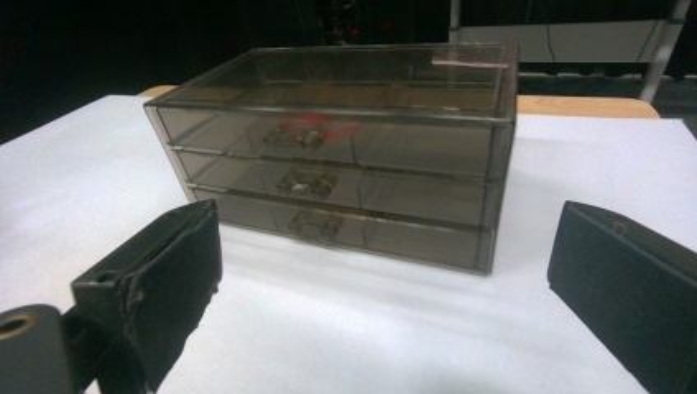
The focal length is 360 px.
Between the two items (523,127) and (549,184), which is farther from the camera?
(523,127)

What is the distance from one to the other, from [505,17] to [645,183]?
1738 mm

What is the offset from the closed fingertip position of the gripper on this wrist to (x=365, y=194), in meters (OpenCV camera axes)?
(0.002, -0.008, 0.104)

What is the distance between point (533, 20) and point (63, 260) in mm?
1952

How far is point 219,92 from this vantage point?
284 millimetres

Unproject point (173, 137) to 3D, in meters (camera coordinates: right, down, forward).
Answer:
(-0.124, -0.042, 0.252)

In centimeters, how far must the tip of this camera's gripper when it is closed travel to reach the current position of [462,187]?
9.3

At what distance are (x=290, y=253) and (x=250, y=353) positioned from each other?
76 mm

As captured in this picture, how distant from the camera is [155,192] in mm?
347

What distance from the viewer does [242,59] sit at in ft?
1.044

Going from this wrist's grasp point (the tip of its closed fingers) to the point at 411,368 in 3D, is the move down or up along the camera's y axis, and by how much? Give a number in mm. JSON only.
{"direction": "down", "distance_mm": 81}

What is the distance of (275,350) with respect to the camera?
19.9cm

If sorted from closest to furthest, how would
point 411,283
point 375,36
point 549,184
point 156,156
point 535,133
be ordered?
point 411,283, point 549,184, point 535,133, point 156,156, point 375,36

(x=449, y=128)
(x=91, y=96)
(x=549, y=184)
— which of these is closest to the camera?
(x=449, y=128)

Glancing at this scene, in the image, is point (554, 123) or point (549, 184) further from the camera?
point (554, 123)

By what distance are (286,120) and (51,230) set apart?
0.269 m

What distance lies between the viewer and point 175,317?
68 mm

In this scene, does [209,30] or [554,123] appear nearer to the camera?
[554,123]

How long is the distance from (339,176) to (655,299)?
0.166 meters

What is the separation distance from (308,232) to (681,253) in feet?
0.685

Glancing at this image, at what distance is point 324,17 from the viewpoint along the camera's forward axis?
1.924 m

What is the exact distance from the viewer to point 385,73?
27.8 centimetres

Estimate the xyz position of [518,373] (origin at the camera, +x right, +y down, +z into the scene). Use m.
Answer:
(0.083, 0.086, 0.172)

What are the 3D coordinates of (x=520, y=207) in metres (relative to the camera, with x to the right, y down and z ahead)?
(0.127, 0.008, 0.263)

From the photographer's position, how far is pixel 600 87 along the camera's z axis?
68.65 inches

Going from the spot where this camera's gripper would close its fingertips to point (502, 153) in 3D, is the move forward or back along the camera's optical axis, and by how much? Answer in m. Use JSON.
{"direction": "forward", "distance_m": 0.055}

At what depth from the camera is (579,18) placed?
1586 millimetres
